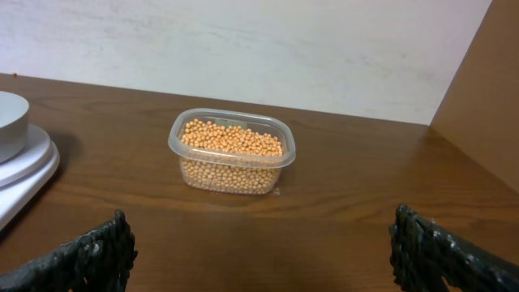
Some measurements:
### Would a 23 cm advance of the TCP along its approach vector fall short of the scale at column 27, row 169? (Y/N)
N.

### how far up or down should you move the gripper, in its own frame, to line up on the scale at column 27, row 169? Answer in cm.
Down by 7.1 cm.

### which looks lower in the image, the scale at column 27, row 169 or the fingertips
The fingertips.

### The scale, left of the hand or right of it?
Left.

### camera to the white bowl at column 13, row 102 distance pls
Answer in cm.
30.6 cm.

